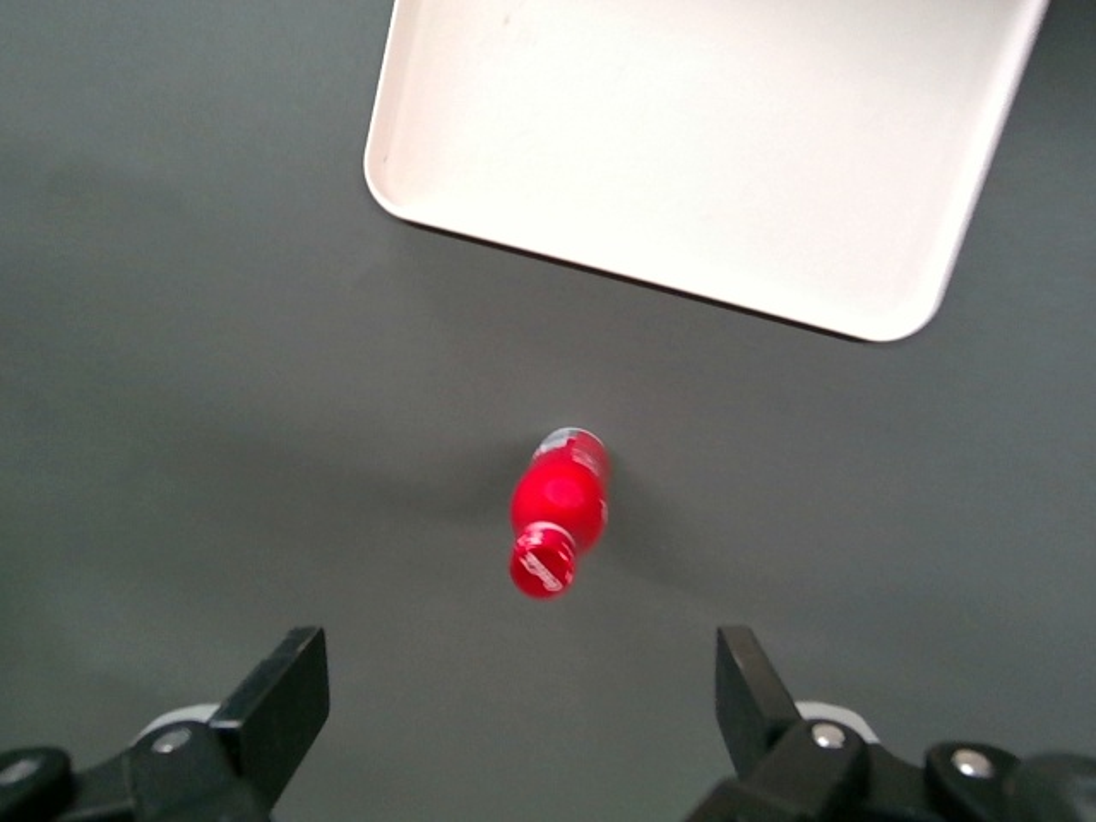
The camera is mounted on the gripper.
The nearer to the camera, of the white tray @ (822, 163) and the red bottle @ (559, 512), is the red bottle.
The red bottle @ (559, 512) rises 18 cm from the work surface.
